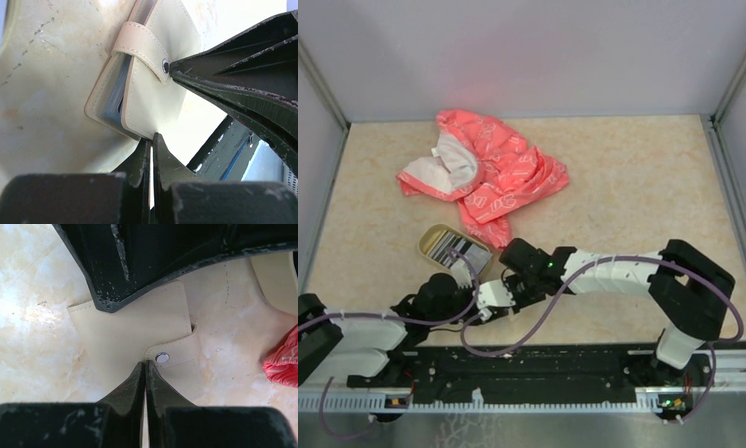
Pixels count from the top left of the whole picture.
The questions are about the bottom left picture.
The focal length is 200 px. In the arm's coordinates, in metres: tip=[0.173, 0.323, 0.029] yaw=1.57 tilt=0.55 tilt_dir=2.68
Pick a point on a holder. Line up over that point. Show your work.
Holder: pixel (139, 331)
Where the gripper would land: (140, 354)
Error right in the image ~ -0.005 m
Error up in the image ~ 0.027 m
Image right, in the arm's axes = (cos(yaw), sin(yaw)) = (cos(1.57), sin(1.57)) = (0.001, 1.000)
Image up, in the arm's axes = (-sin(yaw), cos(yaw)) = (-1.000, 0.001)
Move = error right * image right + error up * image up = -0.005 * (0.001, 1.000) + 0.027 * (-1.000, 0.001) = (-0.027, -0.005) m
New position = tip + move = (0.173, 0.323) + (-0.027, -0.005) = (0.146, 0.318) m
Length of the move = sqrt((-0.027)**2 + (-0.005)**2) = 0.027 m
Lined up already (within 0.02 m)? 0.027 >= 0.02, so no
